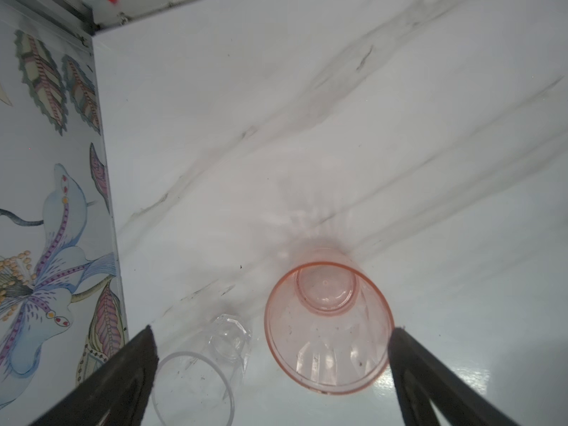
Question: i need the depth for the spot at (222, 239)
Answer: 23.2 cm.

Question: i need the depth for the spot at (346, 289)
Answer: 21.6 cm.

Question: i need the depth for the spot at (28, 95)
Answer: 22.6 cm.

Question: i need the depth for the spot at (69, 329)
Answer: 25.4 cm.

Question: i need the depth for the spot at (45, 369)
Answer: 23.1 cm.

